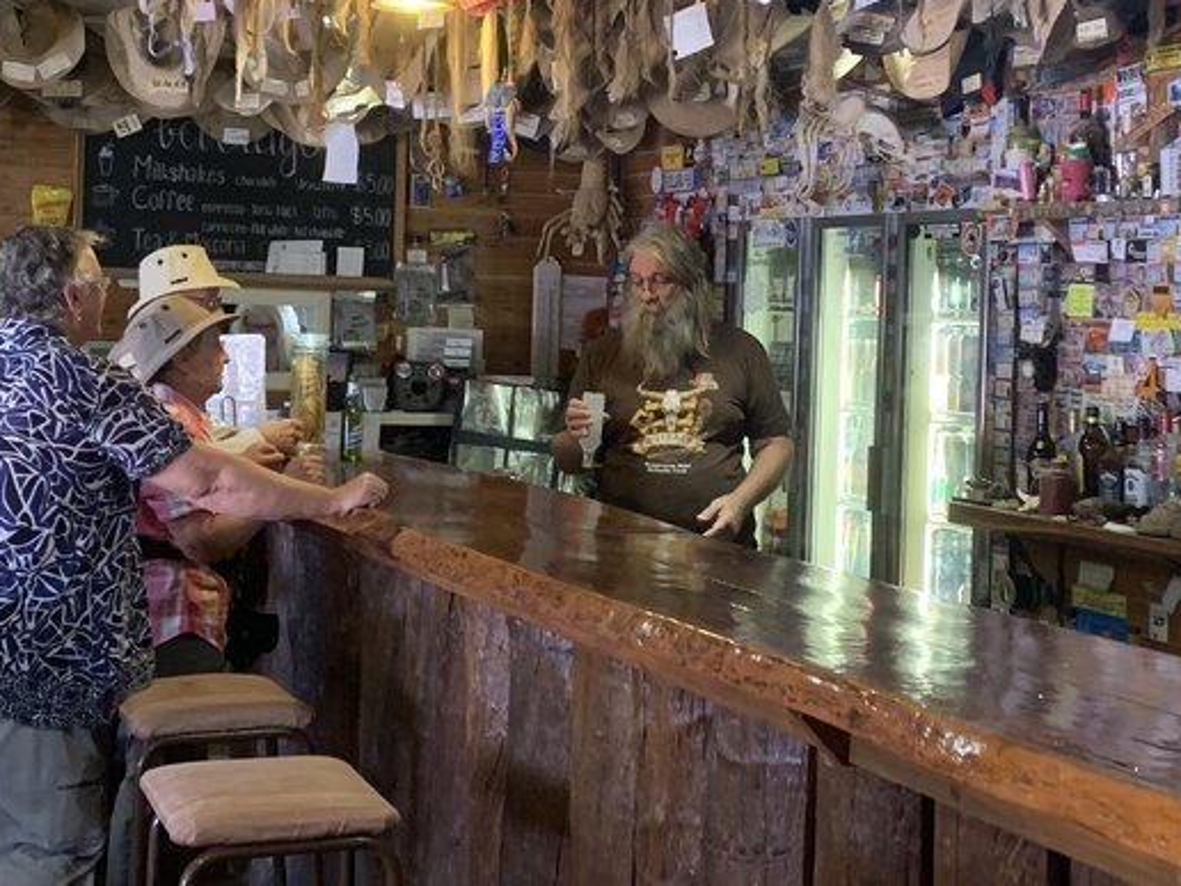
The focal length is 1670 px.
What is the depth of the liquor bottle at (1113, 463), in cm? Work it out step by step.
Edge pixels: (1120, 421), (1111, 503)
Real size ≈ 27.1 cm
Apparent size = sqrt((1120 - 1111)^2 + (503 - 421)^2) = 82 px
Distance from the camera = focal length * real size / apparent size = 1670 * 27.1 / 82 = 551.9 cm
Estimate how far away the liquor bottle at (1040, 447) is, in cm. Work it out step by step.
Edge pixels: (1048, 402), (1030, 493)
Real size ≈ 32.1 cm
Apparent size = sqrt((1048 - 1030)^2 + (493 - 402)^2) = 93 px
Distance from the camera = focal length * real size / apparent size = 1670 * 32.1 / 93 = 576.4 cm
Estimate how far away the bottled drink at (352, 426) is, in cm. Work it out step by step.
Edge pixels: (354, 379), (350, 463)
Real size ≈ 25.5 cm
Apparent size = sqrt((354 - 350)^2 + (463 - 379)^2) = 84 px
Distance from the camera = focal length * real size / apparent size = 1670 * 25.5 / 84 = 507.0 cm
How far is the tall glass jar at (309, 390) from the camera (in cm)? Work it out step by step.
Edge pixels: (310, 332), (307, 446)
Real size ≈ 32.1 cm
Apparent size = sqrt((310 - 307)^2 + (446 - 332)^2) = 114 px
Distance from the camera = focal length * real size / apparent size = 1670 * 32.1 / 114 = 470.2 cm
